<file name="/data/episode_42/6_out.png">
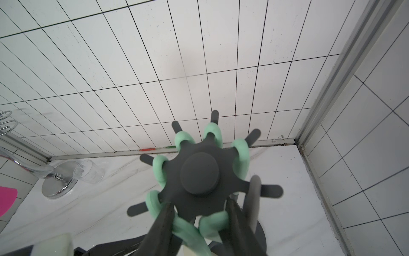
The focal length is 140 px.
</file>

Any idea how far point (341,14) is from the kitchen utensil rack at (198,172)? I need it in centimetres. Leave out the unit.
40.7
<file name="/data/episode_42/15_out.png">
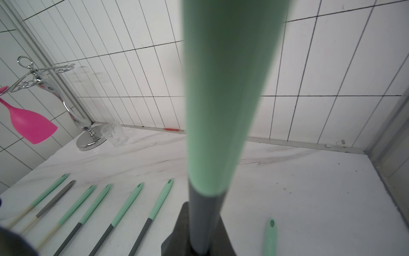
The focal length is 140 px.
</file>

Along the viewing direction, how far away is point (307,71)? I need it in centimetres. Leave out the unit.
33.1
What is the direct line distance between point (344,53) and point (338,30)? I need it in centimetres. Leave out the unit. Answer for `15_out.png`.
4.7
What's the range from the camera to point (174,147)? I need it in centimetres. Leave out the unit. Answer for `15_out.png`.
52.0
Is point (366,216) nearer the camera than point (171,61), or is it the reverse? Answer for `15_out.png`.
point (366,216)
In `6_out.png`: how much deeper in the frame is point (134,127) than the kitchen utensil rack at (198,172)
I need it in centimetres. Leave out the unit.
45.6
